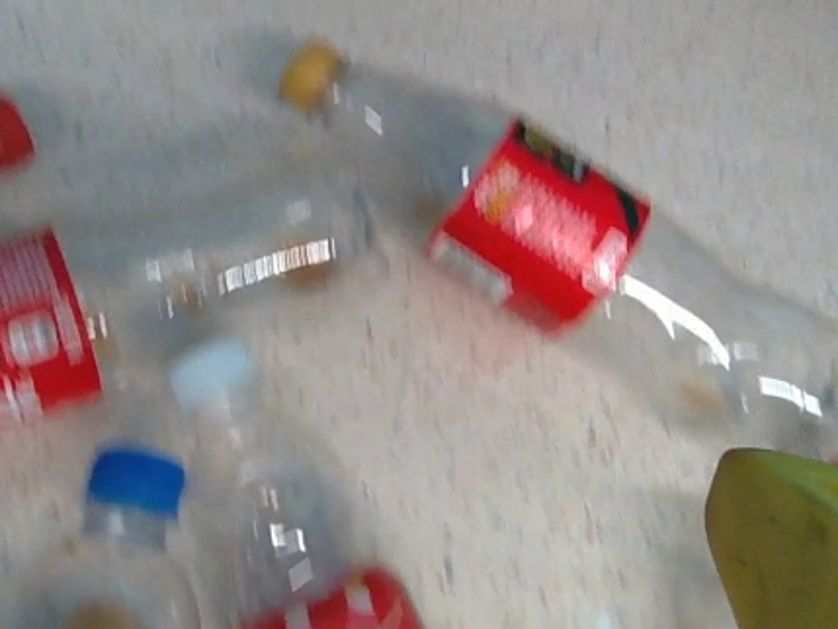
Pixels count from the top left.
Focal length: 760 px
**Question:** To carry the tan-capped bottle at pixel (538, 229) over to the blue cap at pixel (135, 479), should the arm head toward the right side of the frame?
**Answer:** no

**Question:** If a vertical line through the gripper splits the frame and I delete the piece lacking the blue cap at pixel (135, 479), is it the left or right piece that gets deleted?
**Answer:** right

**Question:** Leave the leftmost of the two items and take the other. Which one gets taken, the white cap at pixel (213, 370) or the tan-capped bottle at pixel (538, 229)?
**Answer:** the tan-capped bottle

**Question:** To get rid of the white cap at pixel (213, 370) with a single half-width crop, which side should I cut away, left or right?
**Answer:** left

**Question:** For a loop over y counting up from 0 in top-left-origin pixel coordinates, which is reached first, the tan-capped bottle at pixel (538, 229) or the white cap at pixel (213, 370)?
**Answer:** the tan-capped bottle

